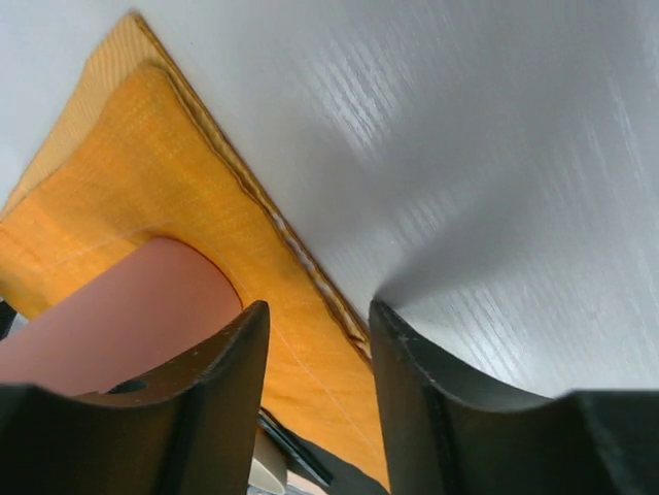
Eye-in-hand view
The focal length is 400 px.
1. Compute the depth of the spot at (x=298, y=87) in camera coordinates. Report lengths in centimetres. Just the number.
9.9
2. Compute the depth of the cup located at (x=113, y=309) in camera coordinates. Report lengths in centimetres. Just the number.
15.3
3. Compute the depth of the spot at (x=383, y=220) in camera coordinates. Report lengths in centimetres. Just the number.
11.5
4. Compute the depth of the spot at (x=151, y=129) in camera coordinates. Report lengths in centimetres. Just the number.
13.5
